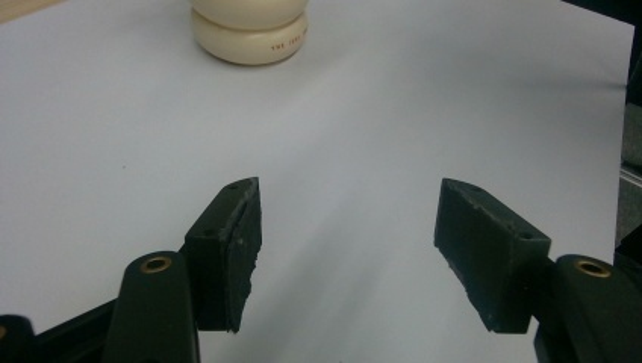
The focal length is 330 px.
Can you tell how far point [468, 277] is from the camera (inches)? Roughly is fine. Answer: 3 inches
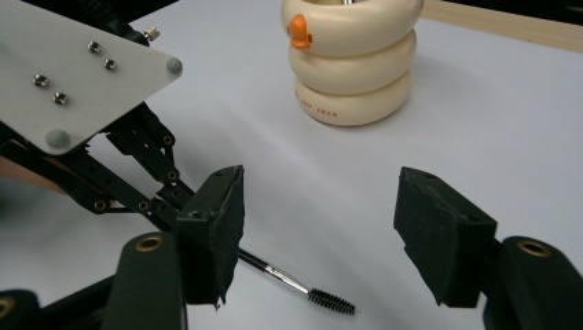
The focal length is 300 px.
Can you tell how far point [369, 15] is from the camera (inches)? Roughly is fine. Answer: 7 inches
